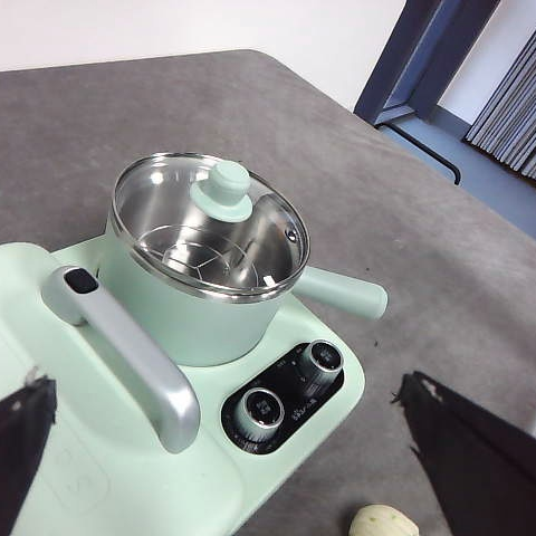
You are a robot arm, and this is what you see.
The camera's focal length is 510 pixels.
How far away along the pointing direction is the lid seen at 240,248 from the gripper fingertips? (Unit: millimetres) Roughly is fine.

263 mm

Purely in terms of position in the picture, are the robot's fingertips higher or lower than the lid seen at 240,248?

lower

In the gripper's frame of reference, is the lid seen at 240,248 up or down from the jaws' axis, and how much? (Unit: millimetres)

down by 50 mm

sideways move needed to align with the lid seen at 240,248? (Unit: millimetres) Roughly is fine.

right by 7 mm

